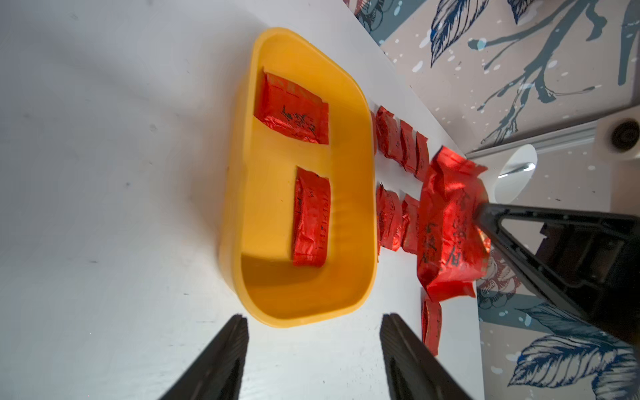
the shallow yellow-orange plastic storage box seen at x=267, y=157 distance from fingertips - 18.4 cm
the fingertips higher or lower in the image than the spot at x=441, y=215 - lower
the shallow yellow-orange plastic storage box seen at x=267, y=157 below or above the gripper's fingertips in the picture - above
